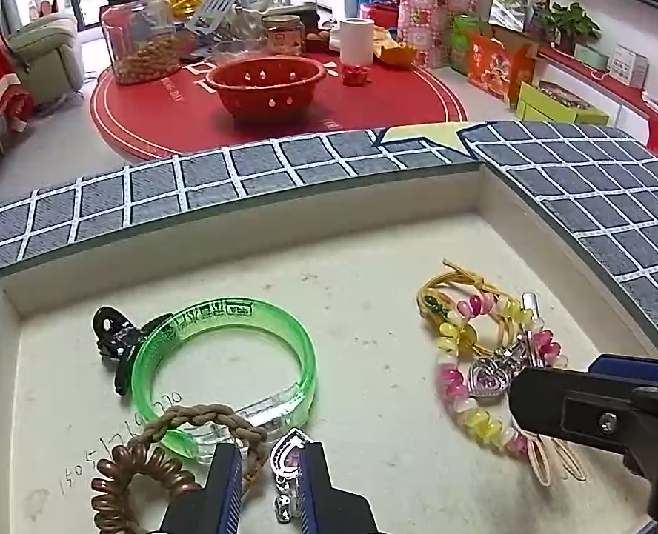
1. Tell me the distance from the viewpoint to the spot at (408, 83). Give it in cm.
84.6 cm.
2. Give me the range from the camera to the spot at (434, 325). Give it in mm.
210 mm.
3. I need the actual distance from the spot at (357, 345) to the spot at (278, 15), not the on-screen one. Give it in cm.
107.2 cm.
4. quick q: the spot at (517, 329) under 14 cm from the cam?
No.
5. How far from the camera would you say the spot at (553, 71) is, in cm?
185.7 cm.
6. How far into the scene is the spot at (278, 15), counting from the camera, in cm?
102.5 cm.
